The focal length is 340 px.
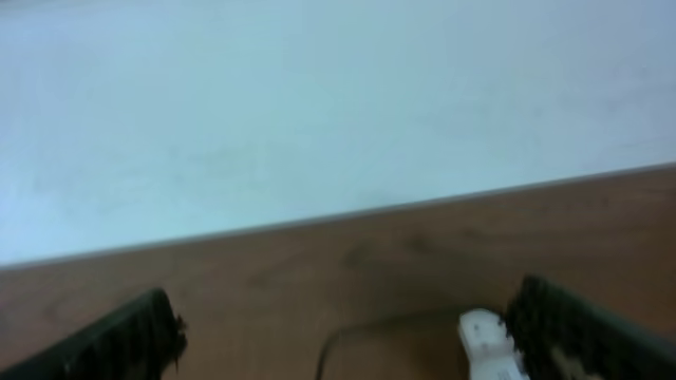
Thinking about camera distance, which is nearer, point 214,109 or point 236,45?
point 236,45

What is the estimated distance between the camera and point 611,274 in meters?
0.395

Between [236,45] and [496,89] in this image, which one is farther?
[496,89]

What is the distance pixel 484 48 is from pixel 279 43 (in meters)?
0.237

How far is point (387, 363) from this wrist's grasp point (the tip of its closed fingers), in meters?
0.312

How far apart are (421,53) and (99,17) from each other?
347 millimetres

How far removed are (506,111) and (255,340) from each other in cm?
43.2

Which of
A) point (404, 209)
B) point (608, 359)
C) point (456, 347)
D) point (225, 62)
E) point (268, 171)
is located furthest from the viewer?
point (404, 209)

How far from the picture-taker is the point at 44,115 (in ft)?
1.348

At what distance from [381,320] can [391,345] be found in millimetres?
31

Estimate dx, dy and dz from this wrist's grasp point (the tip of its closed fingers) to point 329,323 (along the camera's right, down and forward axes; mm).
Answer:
(-7, 126, 312)

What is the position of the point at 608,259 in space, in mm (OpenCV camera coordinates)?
(332, 86, 411)

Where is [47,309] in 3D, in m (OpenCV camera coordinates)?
(-0.417, 0.176, 0.492)

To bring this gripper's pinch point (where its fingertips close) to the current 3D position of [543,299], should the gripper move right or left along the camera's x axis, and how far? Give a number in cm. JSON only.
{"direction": "right", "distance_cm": 4.9}

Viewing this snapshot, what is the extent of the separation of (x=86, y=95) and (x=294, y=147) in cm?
25.3

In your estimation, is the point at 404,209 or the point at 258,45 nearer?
the point at 258,45

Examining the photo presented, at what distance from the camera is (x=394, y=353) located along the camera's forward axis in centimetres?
37.0

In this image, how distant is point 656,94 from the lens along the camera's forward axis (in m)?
0.452

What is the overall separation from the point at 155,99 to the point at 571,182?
0.593 metres

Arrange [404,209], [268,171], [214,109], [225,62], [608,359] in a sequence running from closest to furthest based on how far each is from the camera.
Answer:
[608,359] < [225,62] < [214,109] < [268,171] < [404,209]

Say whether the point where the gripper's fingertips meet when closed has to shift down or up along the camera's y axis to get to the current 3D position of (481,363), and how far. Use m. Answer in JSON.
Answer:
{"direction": "down", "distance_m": 0.129}

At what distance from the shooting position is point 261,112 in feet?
1.410

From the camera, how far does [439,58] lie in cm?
40.2

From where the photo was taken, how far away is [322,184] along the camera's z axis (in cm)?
50.9

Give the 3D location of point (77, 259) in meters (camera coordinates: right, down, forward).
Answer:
(-0.426, 0.117, 0.562)

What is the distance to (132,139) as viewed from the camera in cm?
44.1

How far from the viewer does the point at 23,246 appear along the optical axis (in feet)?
1.786
